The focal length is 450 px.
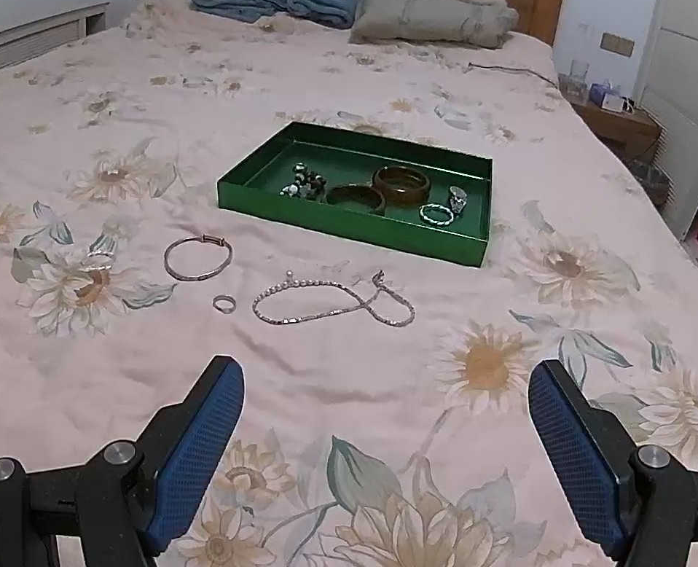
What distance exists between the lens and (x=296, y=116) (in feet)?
2.40

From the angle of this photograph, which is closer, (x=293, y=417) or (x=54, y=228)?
(x=293, y=417)

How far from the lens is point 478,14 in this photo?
1251mm

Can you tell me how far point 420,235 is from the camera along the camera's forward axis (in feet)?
1.44

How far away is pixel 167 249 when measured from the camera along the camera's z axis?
0.43 meters

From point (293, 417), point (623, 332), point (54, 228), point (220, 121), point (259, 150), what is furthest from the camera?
point (220, 121)

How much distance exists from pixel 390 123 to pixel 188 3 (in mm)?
1327

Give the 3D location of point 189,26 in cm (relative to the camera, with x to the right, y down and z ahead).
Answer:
(-62.1, -93.7, 140.7)

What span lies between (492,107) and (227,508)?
0.94 metres

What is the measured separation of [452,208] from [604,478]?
48.0 centimetres

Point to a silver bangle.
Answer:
[198,257]

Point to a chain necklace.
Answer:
(333, 303)

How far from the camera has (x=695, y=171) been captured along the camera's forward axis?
3.971 feet

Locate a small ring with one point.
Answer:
(224, 304)

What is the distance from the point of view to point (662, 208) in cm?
142.8

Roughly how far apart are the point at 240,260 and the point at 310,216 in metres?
0.09

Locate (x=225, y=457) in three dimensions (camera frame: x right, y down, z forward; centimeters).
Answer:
(-8.1, 11.4, 27.1)

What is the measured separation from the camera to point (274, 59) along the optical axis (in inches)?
43.56

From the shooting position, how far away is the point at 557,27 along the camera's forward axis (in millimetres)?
1545

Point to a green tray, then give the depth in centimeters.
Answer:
(347,223), 45.7 centimeters

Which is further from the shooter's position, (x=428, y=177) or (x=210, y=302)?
(x=428, y=177)
